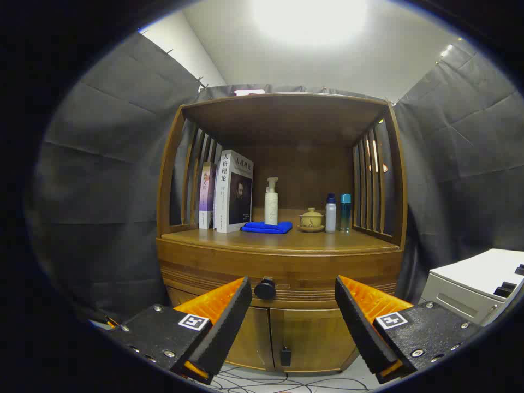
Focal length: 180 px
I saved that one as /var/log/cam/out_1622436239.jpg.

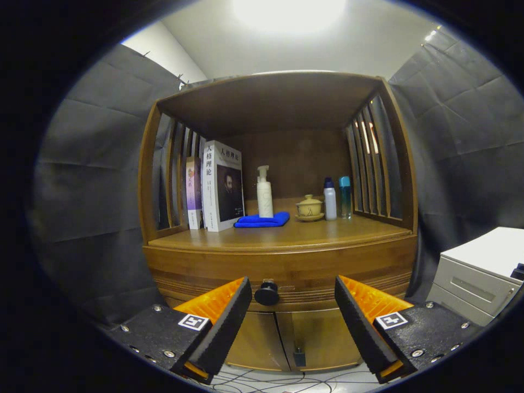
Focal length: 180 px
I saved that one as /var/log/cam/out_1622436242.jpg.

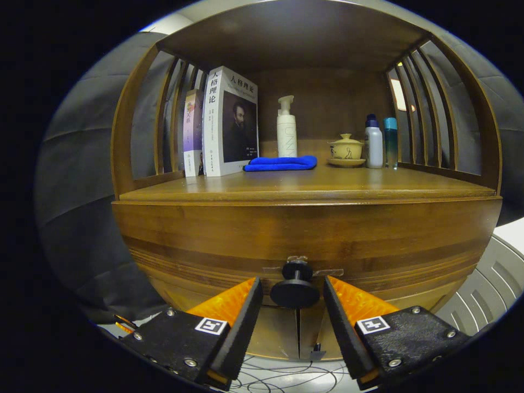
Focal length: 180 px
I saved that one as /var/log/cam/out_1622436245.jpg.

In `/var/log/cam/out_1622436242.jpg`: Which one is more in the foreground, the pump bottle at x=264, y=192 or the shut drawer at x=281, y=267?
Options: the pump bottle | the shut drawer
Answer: the shut drawer
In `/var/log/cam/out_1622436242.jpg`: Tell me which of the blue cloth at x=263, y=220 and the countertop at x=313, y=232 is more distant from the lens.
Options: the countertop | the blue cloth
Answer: the blue cloth
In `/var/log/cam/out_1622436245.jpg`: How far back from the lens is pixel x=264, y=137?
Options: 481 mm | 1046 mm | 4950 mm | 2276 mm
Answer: 481 mm
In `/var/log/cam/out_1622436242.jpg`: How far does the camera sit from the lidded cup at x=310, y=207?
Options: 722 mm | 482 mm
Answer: 482 mm
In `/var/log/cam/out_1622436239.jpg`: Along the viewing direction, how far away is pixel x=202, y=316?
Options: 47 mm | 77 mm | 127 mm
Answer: 77 mm
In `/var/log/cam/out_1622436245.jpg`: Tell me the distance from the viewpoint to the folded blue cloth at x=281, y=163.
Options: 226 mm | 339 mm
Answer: 339 mm
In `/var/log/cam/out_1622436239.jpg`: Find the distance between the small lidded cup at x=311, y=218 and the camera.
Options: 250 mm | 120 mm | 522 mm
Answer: 522 mm
